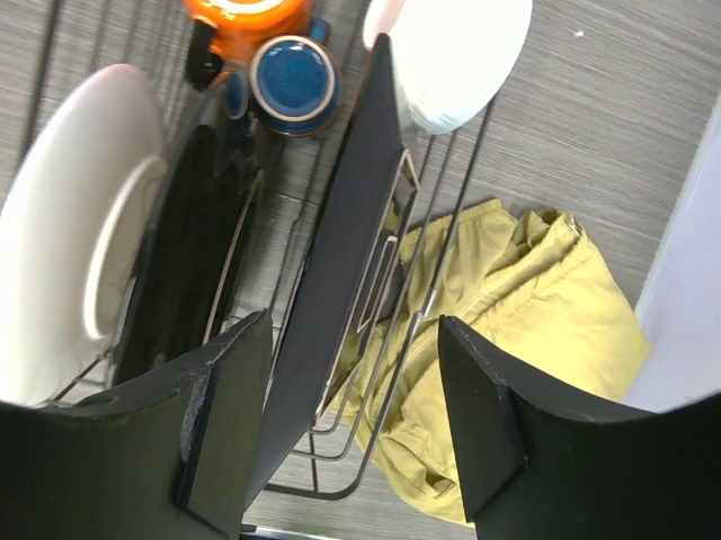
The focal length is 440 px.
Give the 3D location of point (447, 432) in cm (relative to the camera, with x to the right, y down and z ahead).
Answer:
(7.7, 14.7, 39.5)

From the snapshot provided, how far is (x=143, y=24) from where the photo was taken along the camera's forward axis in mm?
335

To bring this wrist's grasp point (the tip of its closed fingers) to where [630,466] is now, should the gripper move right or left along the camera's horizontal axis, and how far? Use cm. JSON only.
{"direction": "right", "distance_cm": 3.3}

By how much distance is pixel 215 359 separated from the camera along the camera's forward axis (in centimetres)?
9.7

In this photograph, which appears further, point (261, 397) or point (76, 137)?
point (76, 137)

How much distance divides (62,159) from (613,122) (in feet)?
1.42

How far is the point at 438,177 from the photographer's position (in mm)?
389

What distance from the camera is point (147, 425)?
62 millimetres

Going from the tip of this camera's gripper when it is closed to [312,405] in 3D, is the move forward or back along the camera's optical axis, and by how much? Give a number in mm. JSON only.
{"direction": "forward", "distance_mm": 50}

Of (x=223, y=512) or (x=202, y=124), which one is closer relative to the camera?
(x=223, y=512)

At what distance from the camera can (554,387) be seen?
0.08 metres

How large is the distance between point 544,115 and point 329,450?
370mm

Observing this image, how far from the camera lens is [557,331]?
38.7cm

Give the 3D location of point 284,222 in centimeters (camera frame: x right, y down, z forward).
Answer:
(-6.6, -4.0, 37.6)

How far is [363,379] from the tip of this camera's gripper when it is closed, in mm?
261

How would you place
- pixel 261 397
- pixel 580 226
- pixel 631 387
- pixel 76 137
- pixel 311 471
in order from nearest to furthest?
pixel 261 397
pixel 76 137
pixel 580 226
pixel 311 471
pixel 631 387

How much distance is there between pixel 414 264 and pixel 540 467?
1.021 ft

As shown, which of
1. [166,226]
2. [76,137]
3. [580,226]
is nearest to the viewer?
[166,226]

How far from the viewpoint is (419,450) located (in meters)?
0.40

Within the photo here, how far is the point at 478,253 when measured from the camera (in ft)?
1.21

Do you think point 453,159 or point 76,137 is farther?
point 453,159

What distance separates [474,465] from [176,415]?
6.7cm

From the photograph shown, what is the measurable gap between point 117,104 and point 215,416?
0.589ft

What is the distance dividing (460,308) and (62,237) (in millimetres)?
291

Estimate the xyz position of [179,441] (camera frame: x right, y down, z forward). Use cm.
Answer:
(-3.1, 2.9, 7.4)

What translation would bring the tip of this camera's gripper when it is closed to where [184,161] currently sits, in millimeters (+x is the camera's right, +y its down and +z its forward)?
(-63, -58, 14)

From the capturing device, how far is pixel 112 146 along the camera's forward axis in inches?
7.91
